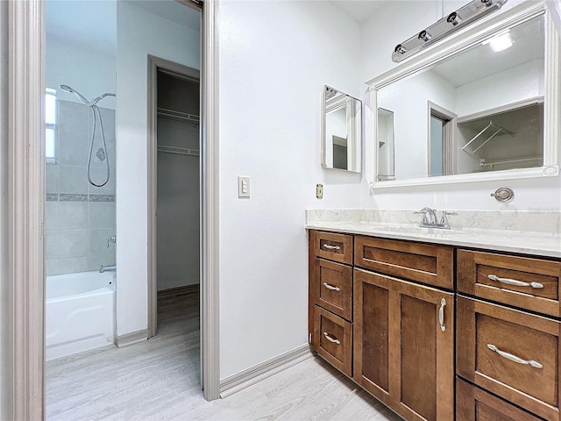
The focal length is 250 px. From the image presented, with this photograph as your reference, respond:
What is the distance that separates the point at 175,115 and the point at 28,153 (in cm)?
257

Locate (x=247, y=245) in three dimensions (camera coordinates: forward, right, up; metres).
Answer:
(1.50, -0.19, -0.20)

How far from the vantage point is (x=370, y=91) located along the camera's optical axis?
2.03 m

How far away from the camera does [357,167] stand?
2.06 m

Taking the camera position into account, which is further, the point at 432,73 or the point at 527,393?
the point at 432,73

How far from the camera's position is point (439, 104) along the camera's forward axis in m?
1.66

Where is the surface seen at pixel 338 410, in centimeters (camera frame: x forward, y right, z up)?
(128, 30, -101)

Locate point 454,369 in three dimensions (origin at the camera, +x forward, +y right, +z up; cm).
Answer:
(96, 66, -60)

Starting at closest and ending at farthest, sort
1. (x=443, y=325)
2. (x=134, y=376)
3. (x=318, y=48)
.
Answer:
(x=443, y=325) < (x=134, y=376) < (x=318, y=48)

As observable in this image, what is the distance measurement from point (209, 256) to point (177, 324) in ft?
4.21

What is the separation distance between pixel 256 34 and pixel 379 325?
5.84 feet

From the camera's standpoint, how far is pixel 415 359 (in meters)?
1.08

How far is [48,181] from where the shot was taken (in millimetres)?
2354

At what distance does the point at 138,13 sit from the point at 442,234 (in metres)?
2.66

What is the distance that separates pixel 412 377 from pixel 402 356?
8cm

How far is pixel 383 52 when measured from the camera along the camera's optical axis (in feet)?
6.39

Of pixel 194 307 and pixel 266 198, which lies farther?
pixel 194 307

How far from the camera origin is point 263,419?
4.00 ft

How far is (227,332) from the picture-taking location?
1417 millimetres

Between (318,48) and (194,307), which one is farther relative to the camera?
(194,307)

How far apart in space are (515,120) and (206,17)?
1732mm

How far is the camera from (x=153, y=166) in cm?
209

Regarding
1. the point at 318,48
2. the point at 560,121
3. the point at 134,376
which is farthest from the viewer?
the point at 318,48
